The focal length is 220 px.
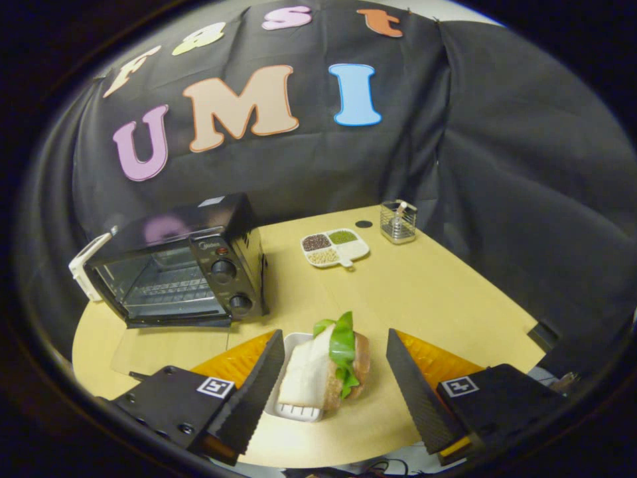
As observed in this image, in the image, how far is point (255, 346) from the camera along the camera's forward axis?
4.23 inches

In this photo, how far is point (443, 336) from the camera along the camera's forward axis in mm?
249

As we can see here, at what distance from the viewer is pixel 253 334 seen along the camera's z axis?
0.31m

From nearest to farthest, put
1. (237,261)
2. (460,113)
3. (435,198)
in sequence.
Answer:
(237,261) < (460,113) < (435,198)

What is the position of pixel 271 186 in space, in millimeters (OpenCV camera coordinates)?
(-158, -201, 694)

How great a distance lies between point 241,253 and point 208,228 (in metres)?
0.07

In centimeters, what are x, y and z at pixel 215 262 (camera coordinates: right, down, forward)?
(-14.0, 3.5, 27.0)

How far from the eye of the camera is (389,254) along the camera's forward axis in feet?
1.63

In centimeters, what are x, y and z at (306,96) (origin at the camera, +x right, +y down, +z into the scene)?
(-5.4, -52.5, 55.5)

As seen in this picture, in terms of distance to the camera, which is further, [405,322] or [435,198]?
[435,198]

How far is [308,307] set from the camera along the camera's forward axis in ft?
1.19

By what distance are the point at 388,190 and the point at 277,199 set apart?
16.16 inches

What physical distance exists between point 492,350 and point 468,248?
2.307 ft

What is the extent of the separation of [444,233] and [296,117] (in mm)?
802

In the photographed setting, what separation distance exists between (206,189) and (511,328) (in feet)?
2.92

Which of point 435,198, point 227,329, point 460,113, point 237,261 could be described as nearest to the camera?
point 237,261

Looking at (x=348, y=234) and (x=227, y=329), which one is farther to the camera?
(x=348, y=234)

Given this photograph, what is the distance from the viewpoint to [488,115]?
0.46 meters

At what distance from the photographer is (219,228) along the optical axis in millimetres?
266

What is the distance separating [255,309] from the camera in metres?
0.33

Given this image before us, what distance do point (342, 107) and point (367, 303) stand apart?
670mm

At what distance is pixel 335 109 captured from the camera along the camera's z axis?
593mm

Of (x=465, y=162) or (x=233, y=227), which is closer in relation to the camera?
(x=233, y=227)
